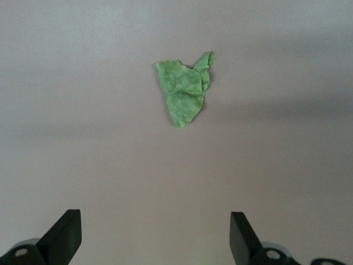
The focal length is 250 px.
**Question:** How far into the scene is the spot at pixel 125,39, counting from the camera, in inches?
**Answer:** 16.5 in or so.

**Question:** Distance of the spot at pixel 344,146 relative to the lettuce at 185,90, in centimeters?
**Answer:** Roughly 30.1 cm.

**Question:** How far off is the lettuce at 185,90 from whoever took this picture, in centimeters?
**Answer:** It's roughly 42.6 cm from the lens.

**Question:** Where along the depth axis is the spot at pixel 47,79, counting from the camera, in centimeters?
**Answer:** 45.5 cm, roughly.

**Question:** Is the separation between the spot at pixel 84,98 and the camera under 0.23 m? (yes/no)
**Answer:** no

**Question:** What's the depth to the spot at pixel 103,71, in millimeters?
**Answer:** Roughly 441 mm from the viewpoint.

